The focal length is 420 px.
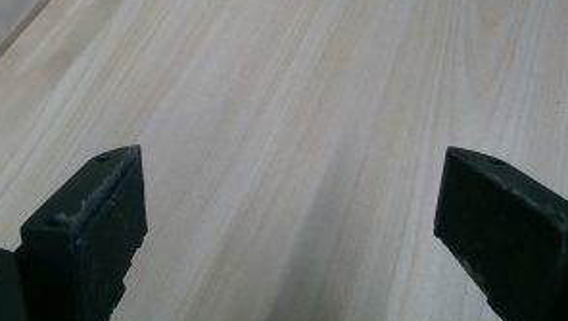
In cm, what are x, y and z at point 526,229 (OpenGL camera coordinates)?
(4.2, -1.2, -7.5)

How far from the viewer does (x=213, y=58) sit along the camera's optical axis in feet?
0.582

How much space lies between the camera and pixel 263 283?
13.9 centimetres

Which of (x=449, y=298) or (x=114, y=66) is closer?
(x=449, y=298)

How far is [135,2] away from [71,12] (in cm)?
2.9

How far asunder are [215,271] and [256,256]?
0.014m

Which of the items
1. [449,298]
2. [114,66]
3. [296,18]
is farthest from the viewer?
[296,18]

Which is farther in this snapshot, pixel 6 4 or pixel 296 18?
pixel 296 18

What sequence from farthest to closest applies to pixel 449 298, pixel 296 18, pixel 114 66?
pixel 296 18 → pixel 114 66 → pixel 449 298

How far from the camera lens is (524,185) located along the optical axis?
80 millimetres

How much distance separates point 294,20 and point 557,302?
0.154 m

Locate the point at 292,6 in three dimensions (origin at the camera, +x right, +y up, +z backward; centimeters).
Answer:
(0.4, 7.3, -19.5)

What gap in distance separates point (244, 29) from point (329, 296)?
4.65 inches

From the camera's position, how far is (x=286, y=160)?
160 mm

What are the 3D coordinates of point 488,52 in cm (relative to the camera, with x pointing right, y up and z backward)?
(9.3, 4.9, -19.5)

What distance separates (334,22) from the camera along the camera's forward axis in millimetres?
194

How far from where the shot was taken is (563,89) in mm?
190

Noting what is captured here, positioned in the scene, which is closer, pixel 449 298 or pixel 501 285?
pixel 501 285

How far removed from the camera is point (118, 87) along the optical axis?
6.51 inches

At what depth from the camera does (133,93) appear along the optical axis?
0.542ft

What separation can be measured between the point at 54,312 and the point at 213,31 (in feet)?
0.474

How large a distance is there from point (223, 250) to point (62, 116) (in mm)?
83

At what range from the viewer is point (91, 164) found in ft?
0.265
